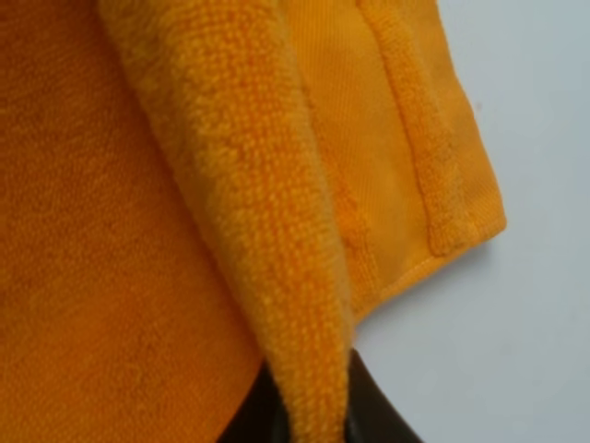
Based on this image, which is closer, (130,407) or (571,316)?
(130,407)

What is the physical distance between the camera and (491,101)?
213mm

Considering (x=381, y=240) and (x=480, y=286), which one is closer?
(x=381, y=240)

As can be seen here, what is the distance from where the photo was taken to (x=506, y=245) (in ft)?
0.726

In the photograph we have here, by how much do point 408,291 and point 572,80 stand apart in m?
0.121

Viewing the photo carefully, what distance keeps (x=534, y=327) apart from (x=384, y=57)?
132 mm

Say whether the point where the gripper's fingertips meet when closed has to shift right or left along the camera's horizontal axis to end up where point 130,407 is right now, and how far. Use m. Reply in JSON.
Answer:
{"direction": "left", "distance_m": 0.043}

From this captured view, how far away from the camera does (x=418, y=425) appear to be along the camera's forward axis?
7.95 inches

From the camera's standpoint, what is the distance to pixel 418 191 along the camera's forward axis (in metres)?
0.179

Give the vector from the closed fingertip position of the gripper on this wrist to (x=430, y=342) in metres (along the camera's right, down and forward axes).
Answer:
(0.045, 0.012, 0.083)

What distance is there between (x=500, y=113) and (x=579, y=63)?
0.055m

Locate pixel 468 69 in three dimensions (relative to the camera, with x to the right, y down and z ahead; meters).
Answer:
(0.065, -0.057, 0.207)

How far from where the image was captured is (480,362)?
0.708ft

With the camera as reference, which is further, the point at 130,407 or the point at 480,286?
the point at 480,286

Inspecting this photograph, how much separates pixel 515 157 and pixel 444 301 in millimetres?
65

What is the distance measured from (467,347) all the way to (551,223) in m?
0.066

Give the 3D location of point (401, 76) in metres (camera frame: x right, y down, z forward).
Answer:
(0.033, -0.046, 0.172)

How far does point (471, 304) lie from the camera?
213mm

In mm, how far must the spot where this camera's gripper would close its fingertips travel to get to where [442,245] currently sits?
78

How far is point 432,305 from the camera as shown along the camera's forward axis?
20.3cm

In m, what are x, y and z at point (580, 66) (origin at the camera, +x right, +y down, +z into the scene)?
(0.122, -0.067, 0.239)

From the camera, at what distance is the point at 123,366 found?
0.133 m

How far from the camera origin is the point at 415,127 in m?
0.175

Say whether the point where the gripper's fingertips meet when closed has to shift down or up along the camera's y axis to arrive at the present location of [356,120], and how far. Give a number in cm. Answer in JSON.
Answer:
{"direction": "up", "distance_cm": 6.1}

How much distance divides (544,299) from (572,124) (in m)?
0.075
